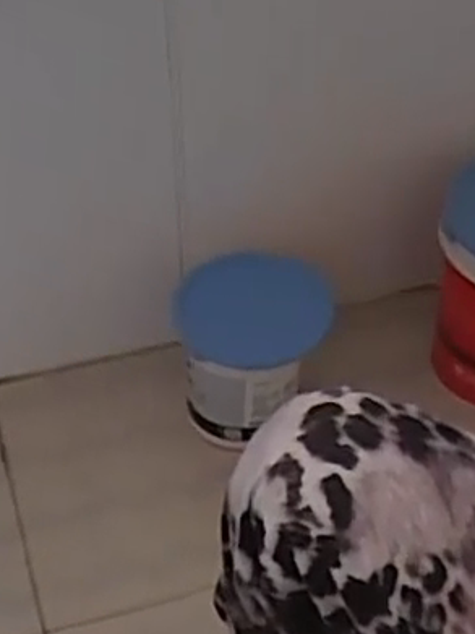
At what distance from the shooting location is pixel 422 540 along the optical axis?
0.398 metres

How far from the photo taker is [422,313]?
1.111 m

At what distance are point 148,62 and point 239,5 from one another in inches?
3.64

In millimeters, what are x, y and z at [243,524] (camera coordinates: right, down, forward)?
(3, 88, 424)

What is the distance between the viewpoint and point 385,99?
43.90 inches

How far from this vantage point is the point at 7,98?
3.177 ft

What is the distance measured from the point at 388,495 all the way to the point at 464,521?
0.033 metres

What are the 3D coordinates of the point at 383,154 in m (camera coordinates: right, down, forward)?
(0.170, -0.185, 1.215)

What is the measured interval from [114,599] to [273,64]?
54.0 centimetres

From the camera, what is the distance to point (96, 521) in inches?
37.34

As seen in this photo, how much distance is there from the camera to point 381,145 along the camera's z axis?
3.952 feet

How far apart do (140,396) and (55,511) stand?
6.33 inches

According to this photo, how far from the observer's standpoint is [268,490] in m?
0.415

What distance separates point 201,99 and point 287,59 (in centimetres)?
12.9

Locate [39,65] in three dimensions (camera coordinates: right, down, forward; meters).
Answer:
(-0.170, -0.212, 0.916)

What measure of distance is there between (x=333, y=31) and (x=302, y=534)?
0.704 m

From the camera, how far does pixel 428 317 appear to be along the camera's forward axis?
1.112 metres

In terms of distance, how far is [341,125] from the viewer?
116.7cm
